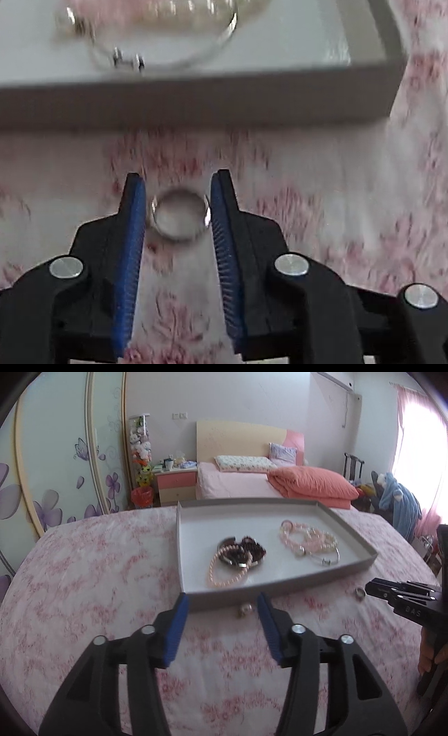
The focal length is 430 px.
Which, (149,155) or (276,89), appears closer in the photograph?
(276,89)

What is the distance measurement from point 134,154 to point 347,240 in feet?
0.282

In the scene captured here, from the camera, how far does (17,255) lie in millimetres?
146

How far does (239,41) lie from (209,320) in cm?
12.1

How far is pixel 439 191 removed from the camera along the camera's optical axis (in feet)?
0.477

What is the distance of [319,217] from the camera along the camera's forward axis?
147mm

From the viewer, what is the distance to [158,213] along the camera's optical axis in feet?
0.497

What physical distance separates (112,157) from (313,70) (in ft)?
0.274

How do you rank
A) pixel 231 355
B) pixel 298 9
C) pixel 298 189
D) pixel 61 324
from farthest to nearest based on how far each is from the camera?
pixel 298 9
pixel 298 189
pixel 231 355
pixel 61 324

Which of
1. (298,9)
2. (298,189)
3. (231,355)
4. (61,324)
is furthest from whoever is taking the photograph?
(298,9)

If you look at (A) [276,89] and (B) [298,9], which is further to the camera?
(B) [298,9]

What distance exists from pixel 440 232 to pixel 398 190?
23 mm

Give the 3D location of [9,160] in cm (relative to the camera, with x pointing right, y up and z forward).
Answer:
(-9.0, 0.6, 16.6)

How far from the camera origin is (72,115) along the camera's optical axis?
156 mm

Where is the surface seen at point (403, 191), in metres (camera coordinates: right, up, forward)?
(0.065, -0.006, 0.148)

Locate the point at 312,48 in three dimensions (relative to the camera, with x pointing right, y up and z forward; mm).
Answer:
(40, 58, 181)

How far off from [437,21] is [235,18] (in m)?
0.104

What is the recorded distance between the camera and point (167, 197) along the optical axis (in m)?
0.154

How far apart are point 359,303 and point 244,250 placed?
0.090ft

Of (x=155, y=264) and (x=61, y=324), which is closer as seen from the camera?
(x=61, y=324)

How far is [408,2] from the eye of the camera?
7.58 inches

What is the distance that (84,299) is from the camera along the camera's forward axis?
0.255 feet

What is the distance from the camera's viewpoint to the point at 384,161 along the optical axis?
0.154 metres
